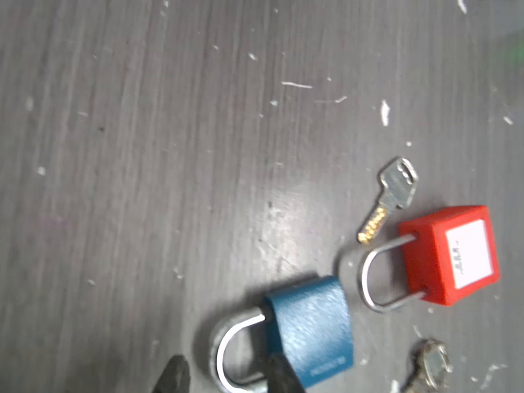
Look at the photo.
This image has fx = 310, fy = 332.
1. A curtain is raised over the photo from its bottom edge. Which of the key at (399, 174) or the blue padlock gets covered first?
The blue padlock.
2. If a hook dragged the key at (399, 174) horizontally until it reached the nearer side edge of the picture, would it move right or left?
Right.
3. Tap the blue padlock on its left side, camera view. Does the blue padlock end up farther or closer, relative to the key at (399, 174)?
Closer.
